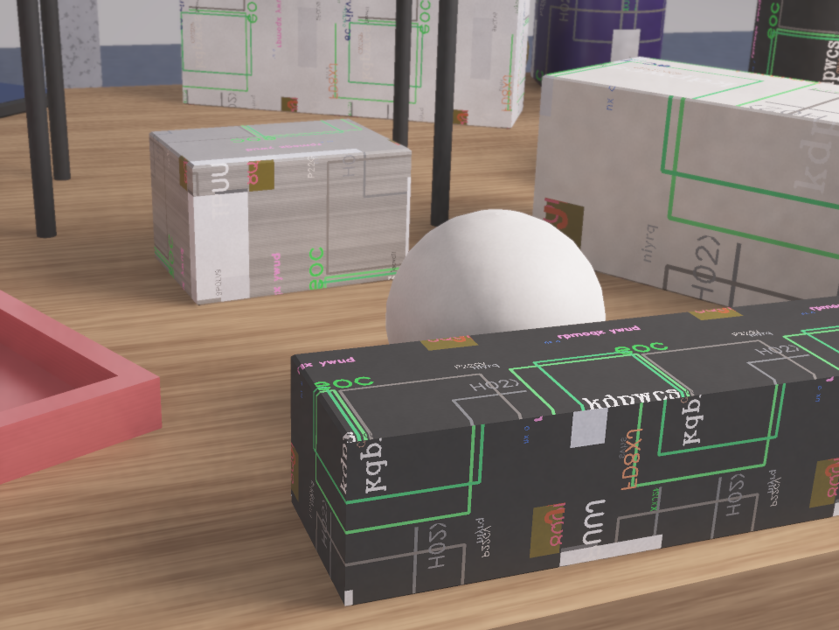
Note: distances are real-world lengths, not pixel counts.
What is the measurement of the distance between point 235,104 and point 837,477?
495 mm

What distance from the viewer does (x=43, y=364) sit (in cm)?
32.8

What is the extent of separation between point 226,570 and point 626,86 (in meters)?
0.240

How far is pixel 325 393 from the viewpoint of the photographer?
0.238 m

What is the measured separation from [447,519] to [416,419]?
0.072ft

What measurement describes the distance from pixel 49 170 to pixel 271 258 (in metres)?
0.108

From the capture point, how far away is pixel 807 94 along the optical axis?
0.408 m

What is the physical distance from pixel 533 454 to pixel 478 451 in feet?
0.041

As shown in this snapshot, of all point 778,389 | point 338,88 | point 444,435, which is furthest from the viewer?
point 338,88

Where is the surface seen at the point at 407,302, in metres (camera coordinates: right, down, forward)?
(-0.003, -0.003, 0.289)

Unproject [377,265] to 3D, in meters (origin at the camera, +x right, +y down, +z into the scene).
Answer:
(-0.015, -0.017, 0.412)

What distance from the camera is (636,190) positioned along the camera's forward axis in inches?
16.28

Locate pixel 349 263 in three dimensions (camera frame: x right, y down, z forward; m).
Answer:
(-0.024, -0.018, 0.407)

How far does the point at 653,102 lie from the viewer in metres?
0.401

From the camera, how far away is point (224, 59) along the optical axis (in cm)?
68.2

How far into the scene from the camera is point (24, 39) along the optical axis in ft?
1.387

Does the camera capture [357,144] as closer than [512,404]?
No

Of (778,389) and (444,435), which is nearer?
(444,435)

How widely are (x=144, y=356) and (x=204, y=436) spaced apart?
56 millimetres

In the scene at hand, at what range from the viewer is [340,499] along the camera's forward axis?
0.750ft

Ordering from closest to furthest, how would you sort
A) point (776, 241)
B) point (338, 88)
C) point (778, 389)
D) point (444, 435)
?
point (444, 435), point (778, 389), point (776, 241), point (338, 88)

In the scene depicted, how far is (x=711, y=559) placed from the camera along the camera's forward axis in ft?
0.836
